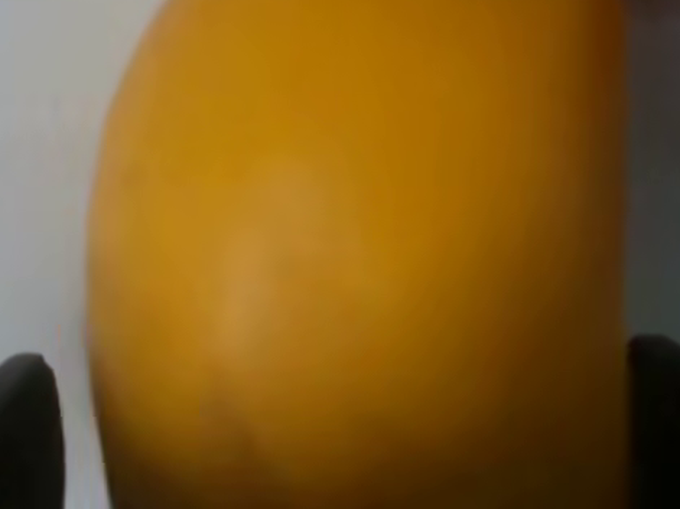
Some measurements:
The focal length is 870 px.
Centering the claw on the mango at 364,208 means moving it zero centimetres to the right and four centimetres up.
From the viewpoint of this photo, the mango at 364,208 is eight centimetres away.
